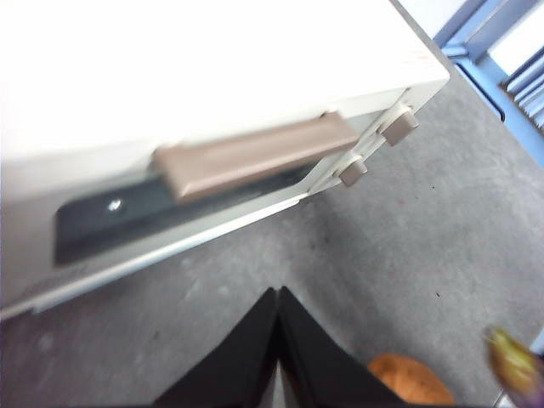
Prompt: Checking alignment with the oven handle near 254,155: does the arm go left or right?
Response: Left

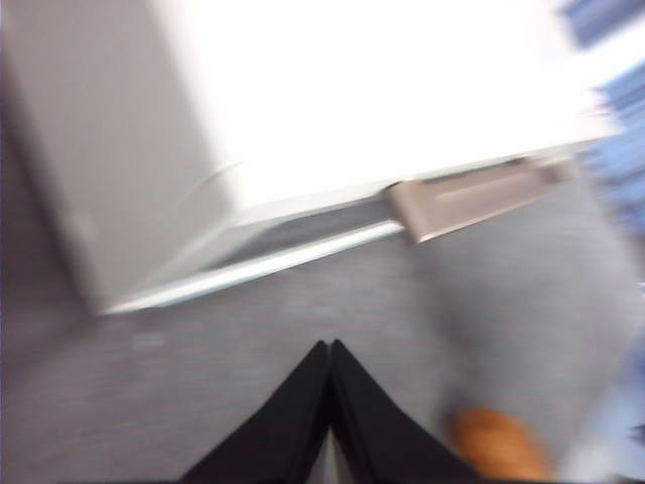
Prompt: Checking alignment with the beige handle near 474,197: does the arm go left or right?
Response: Right

